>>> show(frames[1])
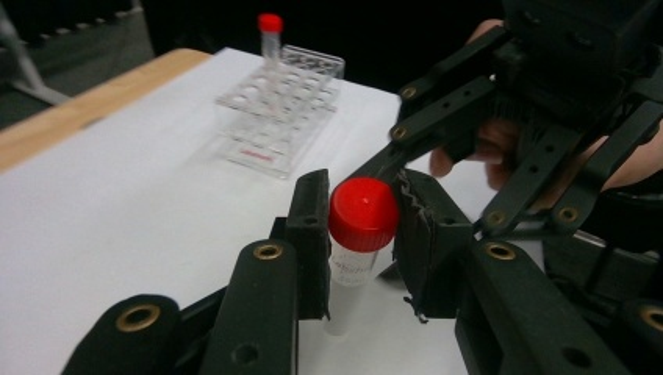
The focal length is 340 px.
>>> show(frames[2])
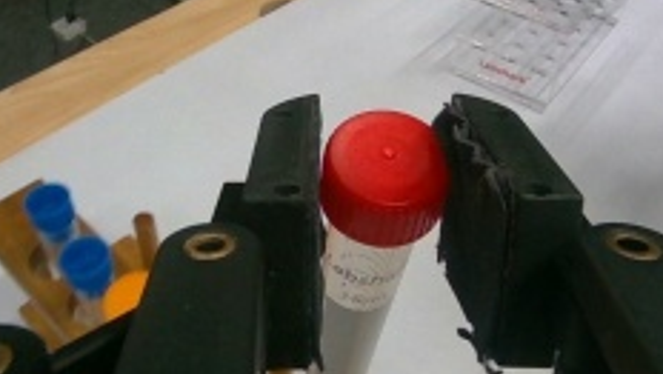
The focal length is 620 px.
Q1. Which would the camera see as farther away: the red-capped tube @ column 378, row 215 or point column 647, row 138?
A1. Point column 647, row 138.

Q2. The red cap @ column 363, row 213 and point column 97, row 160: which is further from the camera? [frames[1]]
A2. Point column 97, row 160.

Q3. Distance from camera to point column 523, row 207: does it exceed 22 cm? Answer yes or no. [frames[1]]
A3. No.

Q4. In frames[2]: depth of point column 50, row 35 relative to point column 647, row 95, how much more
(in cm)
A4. Approximately 108.8 cm.

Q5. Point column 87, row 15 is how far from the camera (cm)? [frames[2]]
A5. Approximately 161.2 cm.

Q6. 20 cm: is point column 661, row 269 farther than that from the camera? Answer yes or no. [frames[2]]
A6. No.

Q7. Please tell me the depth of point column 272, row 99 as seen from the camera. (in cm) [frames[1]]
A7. Approximately 34.0 cm.

